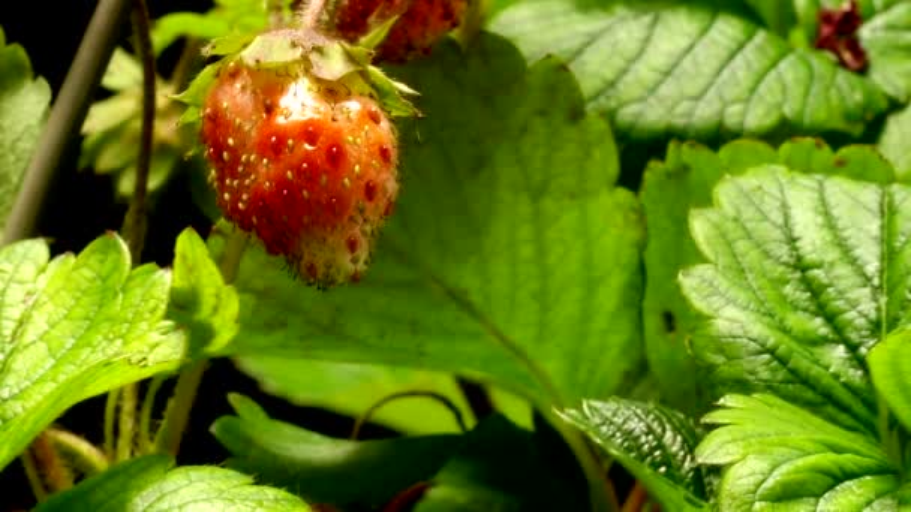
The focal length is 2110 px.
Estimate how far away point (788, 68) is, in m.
0.289
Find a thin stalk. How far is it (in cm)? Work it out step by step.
Pixel: (194, 370)
Edge pixels: (164, 451), (241, 232)
Size in pixels = √((241 − 164)² + (451 − 232)²) = 232 px
Physical size ≈ 2.7 cm
Depth = focal length × physical size ÷ size in pixels = 2110 × 2.7 ÷ 232 = 24.6 cm
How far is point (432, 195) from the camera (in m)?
0.250
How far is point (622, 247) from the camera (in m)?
0.250
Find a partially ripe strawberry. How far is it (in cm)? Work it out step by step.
Pixel: (301, 166)
Edge pixels: (229, 65), (367, 262)
Size in pixels = √((367 − 229)² + (262 − 65)²) = 241 px
Physical size ≈ 2.4 cm
Depth = focal length × physical size ÷ size in pixels = 2110 × 2.4 ÷ 241 = 21.0 cm
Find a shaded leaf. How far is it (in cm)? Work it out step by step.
Pixel: (481, 243)
Edge pixels: (241, 354), (613, 147)
Size in pixels = √((613 − 241)² + (354 − 147)²) = 426 px
Physical size ≈ 5.0 cm
Depth = focal length × physical size ÷ size in pixels = 2110 × 5.0 ÷ 426 = 24.8 cm
